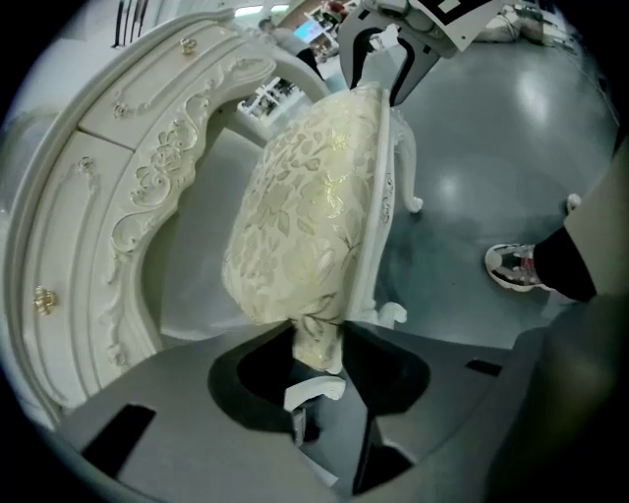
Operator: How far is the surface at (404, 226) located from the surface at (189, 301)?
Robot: 82.8 cm
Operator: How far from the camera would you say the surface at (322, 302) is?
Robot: 9.3 cm
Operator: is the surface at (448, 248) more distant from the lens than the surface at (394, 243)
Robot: No
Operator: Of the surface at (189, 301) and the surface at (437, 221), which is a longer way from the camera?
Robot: The surface at (189, 301)
